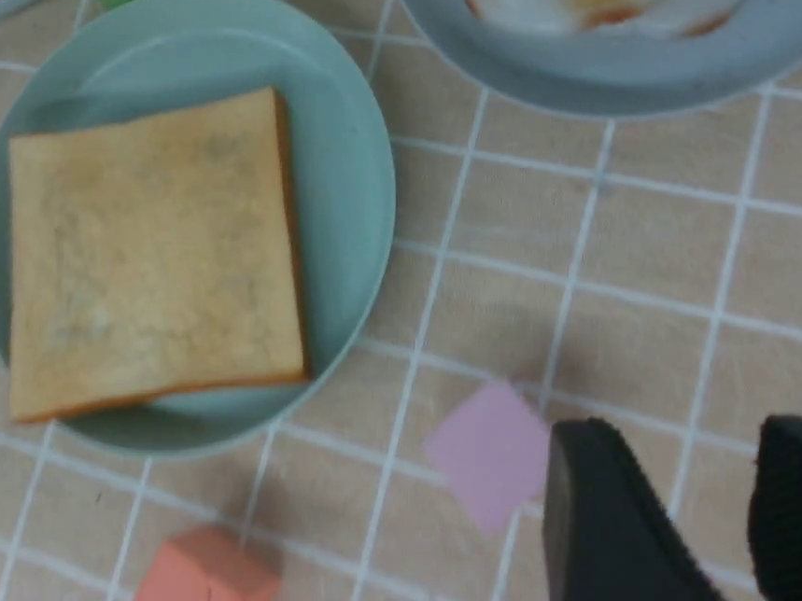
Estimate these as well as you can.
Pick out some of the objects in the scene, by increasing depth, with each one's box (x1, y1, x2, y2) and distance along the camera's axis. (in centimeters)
purple block: [425, 382, 549, 534], 26.9 cm
slice of bread: [9, 88, 309, 423], 32.3 cm

